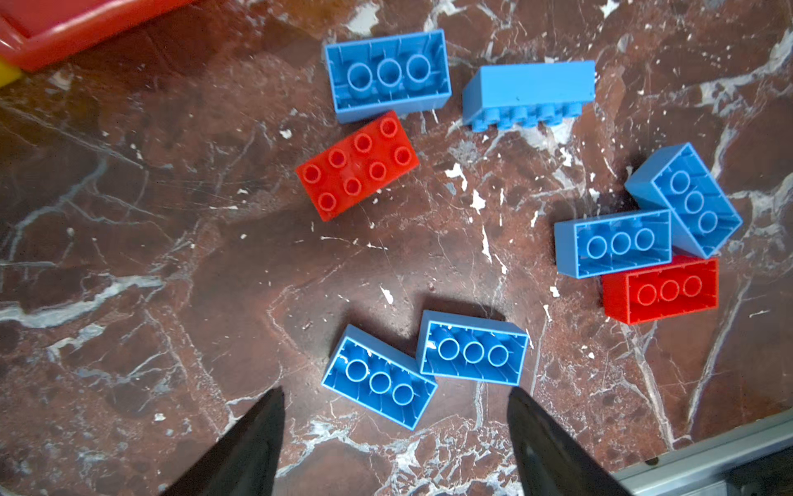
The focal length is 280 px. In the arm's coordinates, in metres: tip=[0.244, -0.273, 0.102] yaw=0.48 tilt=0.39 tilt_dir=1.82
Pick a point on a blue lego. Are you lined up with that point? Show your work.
Blue lego: at (389, 73)
Where the gripper would land: (378, 316)
Gap right in the picture: about 0.006 m
Gap up in the picture: about 0.135 m
Picture right, in the arm's axes = (cos(yaw), sin(yaw)) = (cos(0.48), sin(0.48)) = (0.887, 0.462)
Picture up, in the arm's axes = (-sin(yaw), cos(yaw)) = (-0.462, 0.887)
Move = gap right * picture right + gap up * picture up = 0.006 * (0.887, 0.462) + 0.135 * (-0.462, 0.887) = (-0.057, 0.123) m
Goal = tip + move = (0.244, -0.273) + (-0.057, 0.123) = (0.187, -0.150) m
Length of the move = sqrt((-0.057)^2 + 0.123^2) = 0.136 m
Lined up (within 0.02 m)? 0.136 >= 0.02, so no
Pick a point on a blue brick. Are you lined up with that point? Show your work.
Blue brick: at (373, 374)
Where the gripper would land: (378, 316)
Gap right in the picture: about -0.005 m
Gap up in the picture: about -0.027 m
Picture right, in the arm's axes = (cos(yaw), sin(yaw)) = (cos(0.48), sin(0.48)) = (0.887, 0.462)
Picture up, in the arm's axes = (-sin(yaw), cos(yaw)) = (-0.462, 0.887)
Move = gap right * picture right + gap up * picture up = -0.005 * (0.887, 0.462) + (-0.027) * (-0.462, 0.887) = (0.008, -0.026) m
Goal = tip + move = (0.244, -0.273) + (0.008, -0.026) = (0.252, -0.299) m
Length of the move = sqrt(0.008^2 + (-0.026)^2) = 0.027 m
Lined up (within 0.02 m)? 0.027 >= 0.02, so no
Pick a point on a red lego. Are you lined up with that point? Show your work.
Red lego: at (373, 156)
Where the gripper would land: (378, 316)
Gap right in the picture: about -0.003 m
Gap up in the picture: about 0.094 m
Picture right, in the arm's axes = (cos(yaw), sin(yaw)) = (cos(0.48), sin(0.48)) = (0.887, 0.462)
Picture up, in the arm's axes = (-sin(yaw), cos(yaw)) = (-0.462, 0.887)
Move = gap right * picture right + gap up * picture up = -0.003 * (0.887, 0.462) + 0.094 * (-0.462, 0.887) = (-0.046, 0.082) m
Goal = tip + move = (0.244, -0.273) + (-0.046, 0.082) = (0.198, -0.191) m
Length of the move = sqrt((-0.046)^2 + 0.082^2) = 0.094 m
Lined up (within 0.02 m)? 0.094 >= 0.02, so no
